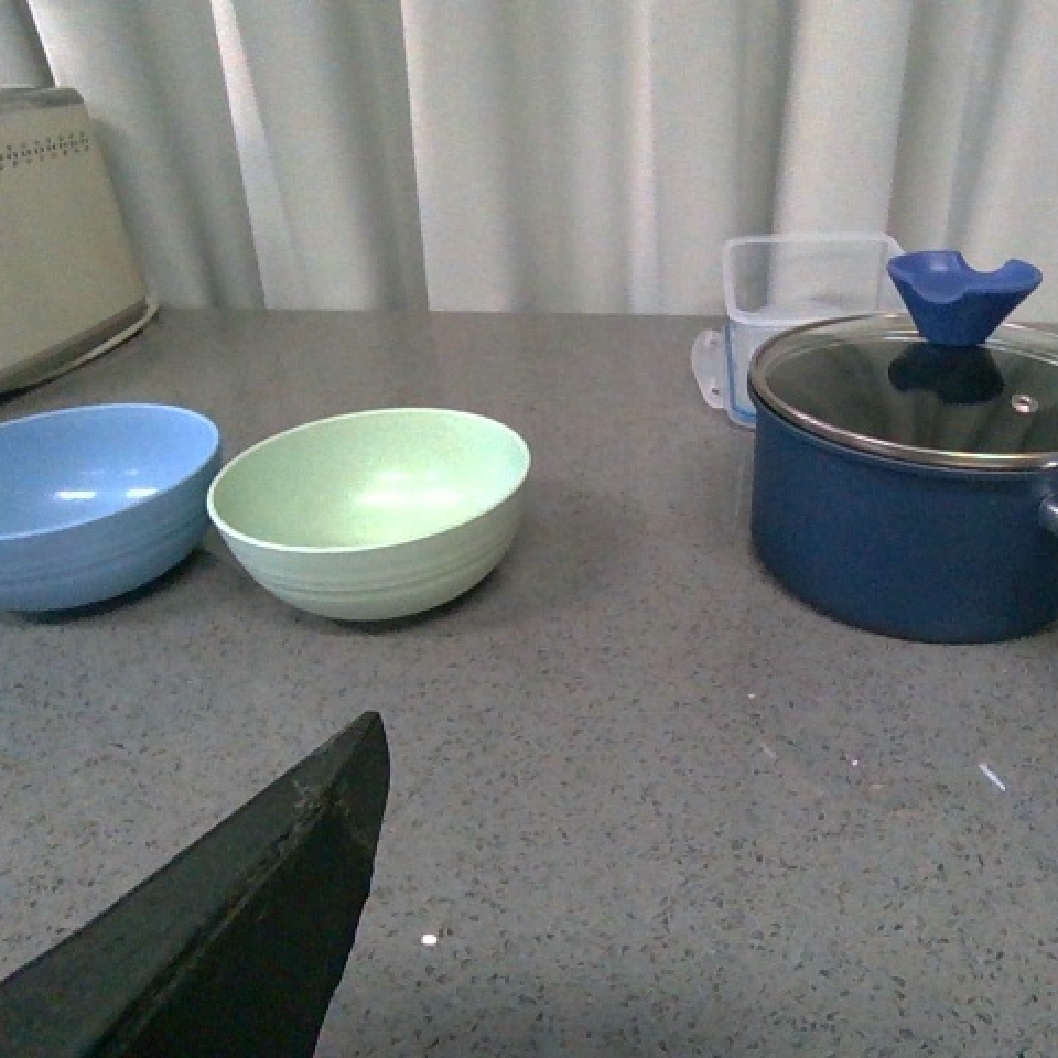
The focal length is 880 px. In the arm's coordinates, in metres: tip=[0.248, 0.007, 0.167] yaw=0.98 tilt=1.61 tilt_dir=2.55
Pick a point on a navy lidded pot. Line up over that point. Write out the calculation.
Navy lidded pot: pixel (946, 497)
Spot straight below the gripper: below the image
Gap right in the image ≈ 0.094 m
Gap up in the image ≈ 0.210 m
Image right, in the arm's axes = (cos(yaw), sin(yaw)) = (cos(0.98), sin(0.98)) = (0.557, 0.830)
Image up, in the arm's axes = (-sin(yaw), cos(yaw)) = (-0.830, 0.557)
Move = gap right × image right + gap up × image up = 0.094 × (0.557, 0.830) + 0.210 × (-0.830, 0.557) = (-0.122, 0.195) m
New position = tip + move = (0.248, 0.007) + (-0.122, 0.195) = (0.126, 0.202) m
Length of the move = √((-0.122)² + 0.195²) = 0.230 m
Lined up before the move (within 0.02 m)? 0.230 ≥ 0.02, so no
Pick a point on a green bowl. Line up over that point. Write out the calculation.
Green bowl: pixel (371, 510)
Spot straight below the gripper: below the image
Gap right in the image ≈ -0.151 m
Gap up in the image ≈ 0.303 m
Image right, in the arm's axes = (cos(yaw), sin(yaw)) = (cos(0.98), sin(0.98)) = (0.557, 0.830)
Image up, in the arm's axes = (-sin(yaw), cos(yaw)) = (-0.830, 0.557)
Move = gap right × image right + gap up × image up = -0.151 × (0.557, 0.830) + 0.303 × (-0.830, 0.557) = (-0.336, 0.043) m
New position = tip + move = (0.248, 0.007) + (-0.336, 0.043) = (-0.088, 0.050) m
Length of the move = √((-0.336)² + 0.043²) = 0.339 m
Lined up before the move (within 0.02 m)? 0.339 ≥ 0.02, so no
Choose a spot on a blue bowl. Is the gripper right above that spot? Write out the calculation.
Blue bowl: pixel (65, 501)
Spot straight below the gripper: below the image
Gap right in the image ≈ -0.303 m
Gap up in the image ≈ 0.307 m
Image right, in the arm's axes = (cos(yaw), sin(yaw)) = (cos(0.98), sin(0.98)) = (0.557, 0.830)
Image up, in the arm's axes = (-sin(yaw), cos(yaw)) = (-0.830, 0.557)
Move = gap right × image right + gap up × image up = -0.303 × (0.557, 0.830) + 0.307 × (-0.830, 0.557) = (-0.424, -0.080) m
New position = tip + move = (0.248, 0.007) + (-0.424, -0.080) = (-0.176, -0.073) m
Length of the move = √((-0.424)² + (-0.080)²) = 0.431 m
Lined up (within 0.02 m)? 0.431 ≥ 0.02, so no
